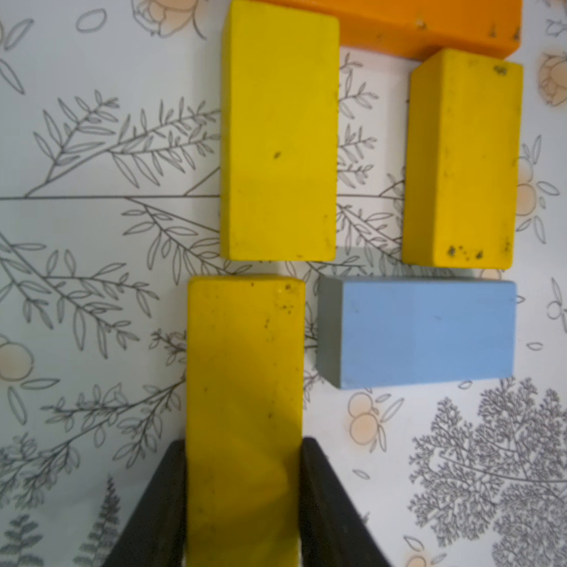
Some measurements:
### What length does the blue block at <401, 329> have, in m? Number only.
0.06

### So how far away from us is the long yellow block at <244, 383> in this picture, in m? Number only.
0.08

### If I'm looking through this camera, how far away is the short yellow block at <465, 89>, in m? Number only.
0.10

